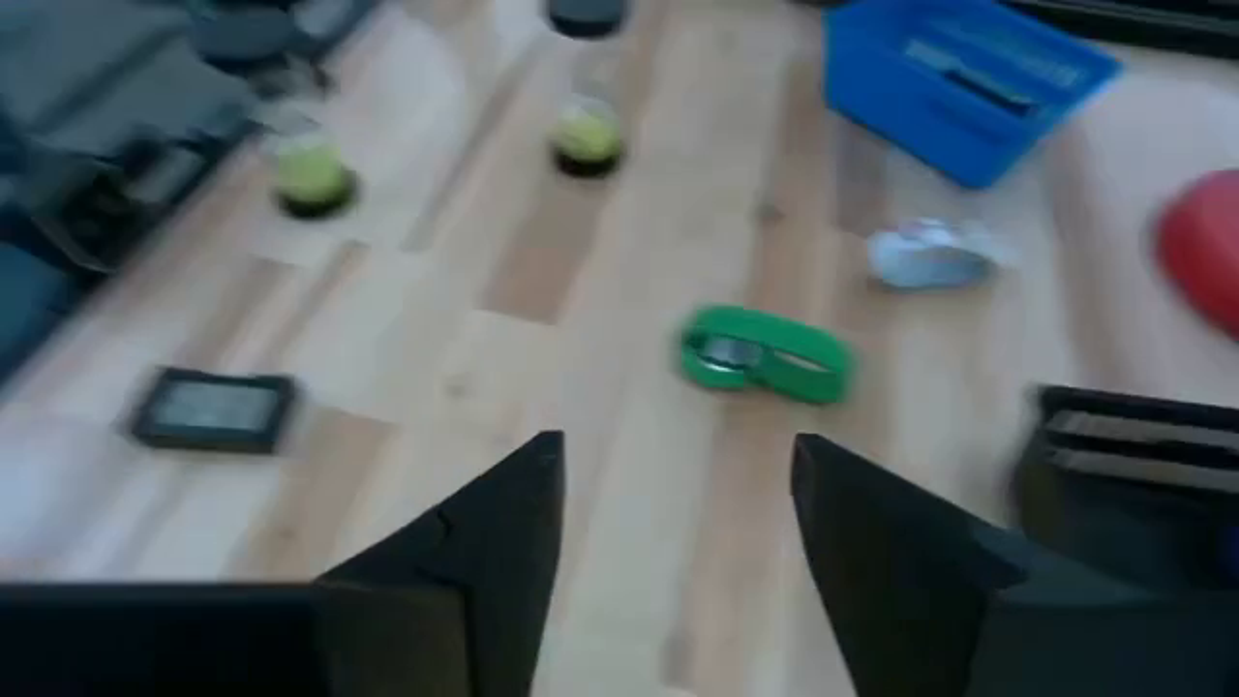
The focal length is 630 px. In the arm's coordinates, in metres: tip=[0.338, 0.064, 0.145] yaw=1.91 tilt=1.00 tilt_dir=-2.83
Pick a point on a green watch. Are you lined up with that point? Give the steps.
Green watch: pixel (746, 347)
Going straight down, the gripper lands at: (629, 655)
Error right in the picture ≈ 0.054 m
Error up in the picture ≈ 0.128 m
Picture right, in the arm's axes = (cos(yaw), sin(yaw)) = (cos(1.91), sin(1.91)) = (-0.333, 0.943)
Picture up, in the arm's axes = (-sin(yaw), cos(yaw)) = (-0.943, -0.333)
Move = error right × picture right + error up × picture up = 0.054 × (-0.333, 0.943) + 0.128 × (-0.943, -0.333) = (-0.139, 0.008) m
New position = tip + move = (0.338, 0.064) + (-0.139, 0.008) = (0.199, 0.072) m
Distance to move = √((-0.139)² + 0.008²) = 0.139 m
Lined up (within 0.02 m)? 0.139 ≥ 0.02, so no
